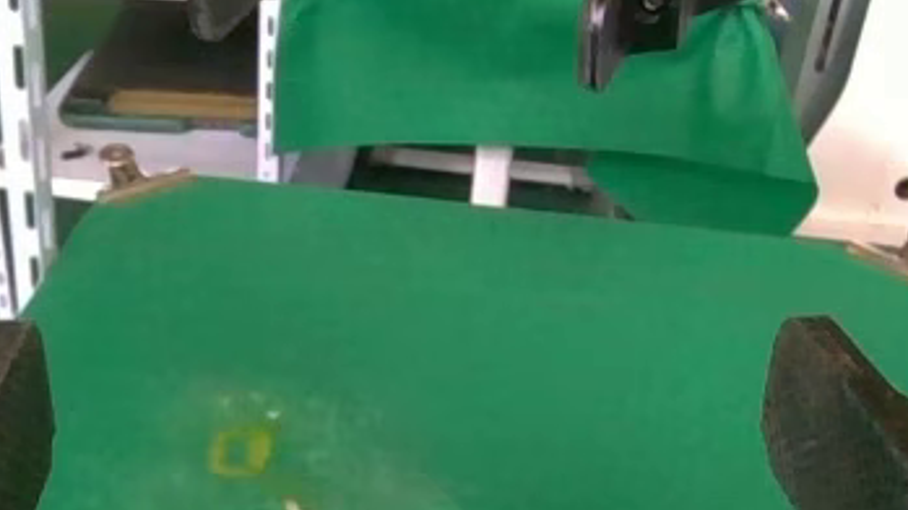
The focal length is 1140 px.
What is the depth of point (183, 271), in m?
0.81
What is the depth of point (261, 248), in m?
0.84
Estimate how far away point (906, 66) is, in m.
2.50
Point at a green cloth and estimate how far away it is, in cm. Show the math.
Pixel: (425, 55)
Endpoints: (285, 31), (798, 132)
Size in the image = sqrt((798 - 285)^2 + (132 - 31)^2) = 523 px
Actual size ≈ 74.6 cm
Depth = focal length * actual size / size in the image = 1140 * 74.6 / 523 = 162.6 cm
